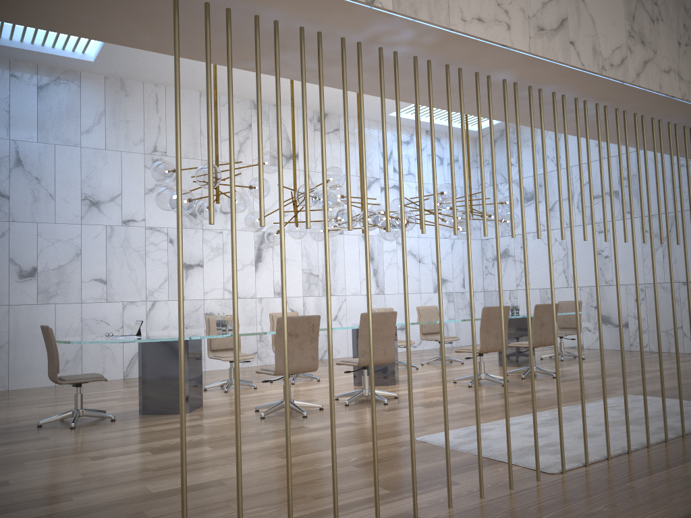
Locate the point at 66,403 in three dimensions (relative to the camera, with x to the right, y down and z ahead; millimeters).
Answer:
(-3412, 1770, 7318)

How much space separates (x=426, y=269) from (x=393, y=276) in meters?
0.96

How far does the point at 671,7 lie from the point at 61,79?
867 cm

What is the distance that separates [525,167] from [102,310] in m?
9.25

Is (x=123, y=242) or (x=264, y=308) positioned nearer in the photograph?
(x=123, y=242)

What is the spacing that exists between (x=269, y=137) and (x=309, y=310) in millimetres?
3443

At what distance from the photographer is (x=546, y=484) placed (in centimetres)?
352

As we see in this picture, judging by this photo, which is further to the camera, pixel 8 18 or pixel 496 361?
pixel 496 361

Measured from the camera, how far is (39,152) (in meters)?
9.26

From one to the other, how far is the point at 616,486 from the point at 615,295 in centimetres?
896

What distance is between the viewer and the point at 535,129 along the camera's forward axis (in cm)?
1319

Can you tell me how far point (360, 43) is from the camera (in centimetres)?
309

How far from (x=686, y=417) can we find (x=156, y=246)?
26.5ft

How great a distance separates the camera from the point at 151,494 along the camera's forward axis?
3.61 meters

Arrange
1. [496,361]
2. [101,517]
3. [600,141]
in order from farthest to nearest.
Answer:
1. [496,361]
2. [600,141]
3. [101,517]

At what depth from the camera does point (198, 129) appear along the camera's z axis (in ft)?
35.2

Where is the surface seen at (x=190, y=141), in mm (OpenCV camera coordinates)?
(-2750, -2091, 10625)

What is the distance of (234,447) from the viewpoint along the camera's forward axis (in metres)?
4.72

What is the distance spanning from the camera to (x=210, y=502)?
3.42 metres

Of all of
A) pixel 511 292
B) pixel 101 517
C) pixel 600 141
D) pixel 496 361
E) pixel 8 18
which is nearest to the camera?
pixel 8 18

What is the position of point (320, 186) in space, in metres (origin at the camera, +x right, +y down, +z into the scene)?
(-0.50, -1.46, 12.07)

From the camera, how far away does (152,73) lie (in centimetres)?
990

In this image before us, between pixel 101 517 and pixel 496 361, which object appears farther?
pixel 496 361
